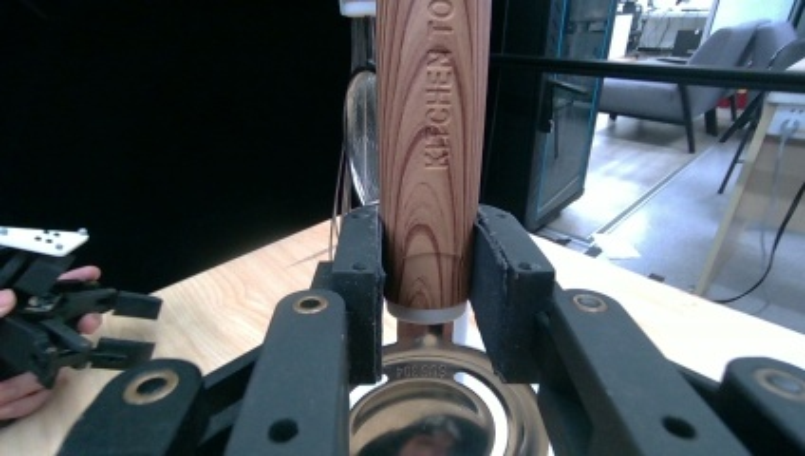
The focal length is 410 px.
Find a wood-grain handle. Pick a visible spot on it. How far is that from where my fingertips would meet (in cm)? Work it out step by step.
Where the fingertips would meet: at (434, 251), depth ≈ 11.2 cm
Wood-grain handle: at (433, 143), depth ≈ 8.6 cm
Ahead = object depth − fingertip depth = 8.6 − 11.2 = -2.6 cm
Right of the fingertips ≈ -0.2 cm
Down from the fingertips ≈ -2.4 cm
Straight-line distance = √(ahead² + right² + down²) = √((-2.6)² + (-0.2)² + (-2.4)²) = 3.5 cm
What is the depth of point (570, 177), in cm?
205.9
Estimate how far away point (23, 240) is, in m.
0.32
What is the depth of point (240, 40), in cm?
107.9
